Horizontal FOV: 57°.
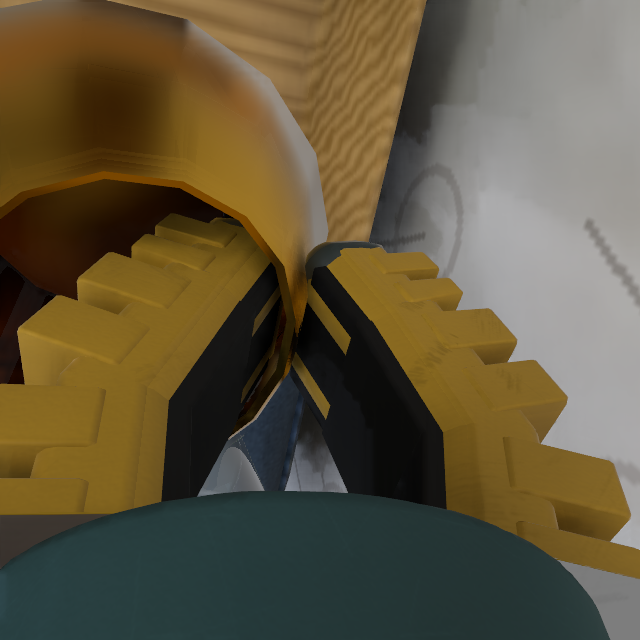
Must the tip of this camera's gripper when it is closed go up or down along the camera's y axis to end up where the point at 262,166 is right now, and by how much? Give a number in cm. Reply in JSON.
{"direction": "up", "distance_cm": 2.8}

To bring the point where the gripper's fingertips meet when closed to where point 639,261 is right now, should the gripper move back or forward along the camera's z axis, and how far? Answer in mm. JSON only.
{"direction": "forward", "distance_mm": 101}

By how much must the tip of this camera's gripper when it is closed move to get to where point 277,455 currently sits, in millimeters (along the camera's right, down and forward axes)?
(-26, 103, 330)

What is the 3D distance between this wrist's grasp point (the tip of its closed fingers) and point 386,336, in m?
0.028

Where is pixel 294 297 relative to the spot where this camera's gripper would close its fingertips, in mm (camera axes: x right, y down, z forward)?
(2, -5, -15)

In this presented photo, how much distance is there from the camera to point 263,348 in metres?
0.116

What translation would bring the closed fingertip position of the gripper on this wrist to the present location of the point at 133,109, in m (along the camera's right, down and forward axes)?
(-0.023, -0.034, -0.027)

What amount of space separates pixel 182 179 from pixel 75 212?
0.281 ft

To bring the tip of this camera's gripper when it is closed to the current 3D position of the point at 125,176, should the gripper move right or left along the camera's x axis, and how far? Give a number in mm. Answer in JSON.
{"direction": "left", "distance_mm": 22}

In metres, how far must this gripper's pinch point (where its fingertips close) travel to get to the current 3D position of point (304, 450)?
0.450

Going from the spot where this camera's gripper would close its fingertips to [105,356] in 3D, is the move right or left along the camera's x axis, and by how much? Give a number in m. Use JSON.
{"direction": "left", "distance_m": 0.022}

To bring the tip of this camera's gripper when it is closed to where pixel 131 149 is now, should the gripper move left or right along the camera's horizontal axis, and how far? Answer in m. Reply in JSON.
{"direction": "left", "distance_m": 0.021}

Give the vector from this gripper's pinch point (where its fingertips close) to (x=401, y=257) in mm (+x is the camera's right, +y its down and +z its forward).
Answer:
(22, -13, -5)

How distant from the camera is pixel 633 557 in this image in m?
0.068

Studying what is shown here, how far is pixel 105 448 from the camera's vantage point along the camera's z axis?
0.217ft

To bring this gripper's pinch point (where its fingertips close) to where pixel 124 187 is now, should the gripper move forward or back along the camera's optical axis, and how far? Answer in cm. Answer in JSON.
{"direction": "forward", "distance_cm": 4.2}

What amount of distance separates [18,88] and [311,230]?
2.26 inches

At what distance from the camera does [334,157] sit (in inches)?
11.84

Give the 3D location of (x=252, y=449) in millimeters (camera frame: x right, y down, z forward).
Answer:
(-49, 94, 427)

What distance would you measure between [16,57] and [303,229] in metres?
0.056
